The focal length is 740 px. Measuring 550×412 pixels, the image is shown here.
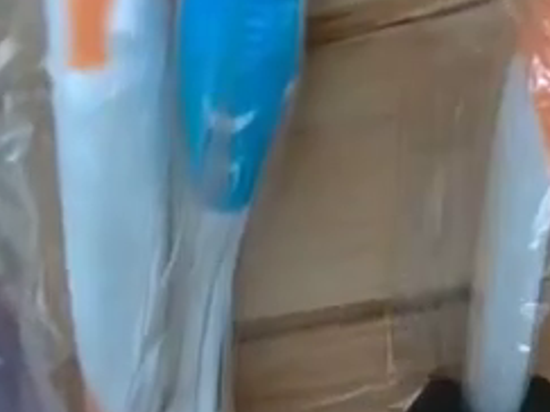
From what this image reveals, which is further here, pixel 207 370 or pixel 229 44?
pixel 207 370

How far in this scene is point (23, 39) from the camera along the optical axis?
0.097 metres

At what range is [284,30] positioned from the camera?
8.6 cm

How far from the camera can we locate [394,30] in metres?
0.088

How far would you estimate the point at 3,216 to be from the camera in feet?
0.354

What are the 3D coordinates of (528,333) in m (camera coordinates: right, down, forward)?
(0.036, 0.018, 0.099)

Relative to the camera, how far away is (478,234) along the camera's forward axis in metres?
0.097

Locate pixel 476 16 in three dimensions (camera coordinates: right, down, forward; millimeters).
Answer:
(24, -22, 86)

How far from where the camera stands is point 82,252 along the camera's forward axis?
103 millimetres

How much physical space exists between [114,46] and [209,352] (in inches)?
1.74

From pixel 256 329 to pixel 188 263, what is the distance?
15 millimetres

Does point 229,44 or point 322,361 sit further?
point 322,361

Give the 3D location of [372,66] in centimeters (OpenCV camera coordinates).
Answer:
(1.2, -1.7, 9.0)

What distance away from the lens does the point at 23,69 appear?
98 millimetres

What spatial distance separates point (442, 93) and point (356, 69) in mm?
11

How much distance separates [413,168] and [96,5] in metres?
0.041

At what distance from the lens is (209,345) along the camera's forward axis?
0.109 metres

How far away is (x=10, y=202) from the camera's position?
0.107 m

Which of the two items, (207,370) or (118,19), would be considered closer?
(118,19)

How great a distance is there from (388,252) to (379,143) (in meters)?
0.016
